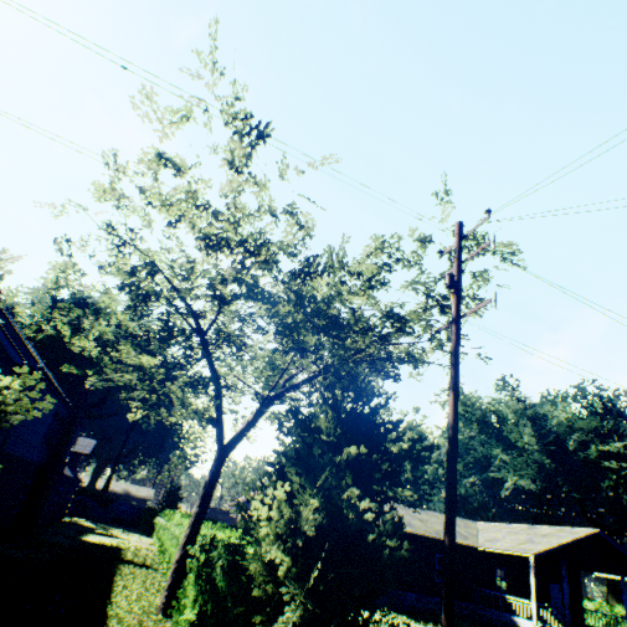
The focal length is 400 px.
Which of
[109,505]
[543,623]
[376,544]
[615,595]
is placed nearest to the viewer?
[376,544]

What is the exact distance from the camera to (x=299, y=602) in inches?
196

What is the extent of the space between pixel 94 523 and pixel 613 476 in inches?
2725

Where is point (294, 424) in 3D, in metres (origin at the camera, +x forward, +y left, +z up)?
(7.98, 0.38, -2.28)

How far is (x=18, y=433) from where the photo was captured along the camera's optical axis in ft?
56.6

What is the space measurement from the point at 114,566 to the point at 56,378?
173 ft

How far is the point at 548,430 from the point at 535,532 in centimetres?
5311

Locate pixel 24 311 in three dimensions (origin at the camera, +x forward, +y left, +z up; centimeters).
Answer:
(5801, 4198, 13)

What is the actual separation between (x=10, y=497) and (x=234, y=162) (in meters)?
20.3

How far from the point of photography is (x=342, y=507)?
219 inches

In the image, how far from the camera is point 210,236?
37.4ft

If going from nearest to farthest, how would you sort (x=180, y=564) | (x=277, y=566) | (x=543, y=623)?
1. (x=277, y=566)
2. (x=180, y=564)
3. (x=543, y=623)

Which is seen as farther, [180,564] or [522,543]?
[522,543]

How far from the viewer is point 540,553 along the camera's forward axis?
21.9 meters

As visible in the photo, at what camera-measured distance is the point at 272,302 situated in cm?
1019

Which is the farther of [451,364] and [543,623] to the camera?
[543,623]

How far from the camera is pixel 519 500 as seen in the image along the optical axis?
249ft

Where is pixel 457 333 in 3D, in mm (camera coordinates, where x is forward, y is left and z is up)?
(9526, -3464, -512)

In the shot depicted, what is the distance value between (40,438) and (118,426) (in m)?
51.9

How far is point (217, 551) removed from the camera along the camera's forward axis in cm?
941

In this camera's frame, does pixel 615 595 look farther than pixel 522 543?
Yes

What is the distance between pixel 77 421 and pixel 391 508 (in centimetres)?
2456

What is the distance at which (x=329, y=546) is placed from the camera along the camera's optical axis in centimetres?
589
